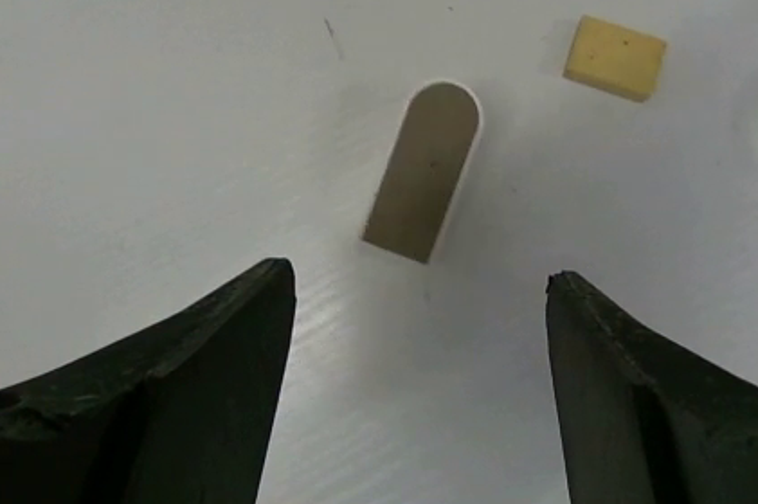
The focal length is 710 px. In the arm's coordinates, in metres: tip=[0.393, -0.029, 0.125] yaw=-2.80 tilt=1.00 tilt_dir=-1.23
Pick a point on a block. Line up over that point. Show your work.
Block: pixel (614, 60)
Spot straight below the gripper: (427, 283)
Gap right in the picture ≈ 0.067 m
Gap up in the picture ≈ 0.080 m
Picture right, in the arm's axes = (cos(yaw), sin(yaw)) = (cos(-2.80), sin(-2.80)) = (-0.942, -0.335)
Picture up, in the arm's axes = (-sin(yaw), cos(yaw)) = (0.335, -0.942)
Move = gap right × picture right + gap up × picture up = 0.067 × (-0.942, -0.335) + 0.080 × (0.335, -0.942) = (-0.036, -0.098) m
Target = tip + move = (0.393, -0.029) + (-0.036, -0.098) = (0.357, -0.127) m
Distance to move = √((-0.036)² + (-0.098)²) = 0.104 m
Lined up to begin with (within 0.02 m)? 0.104 ≥ 0.02, so no
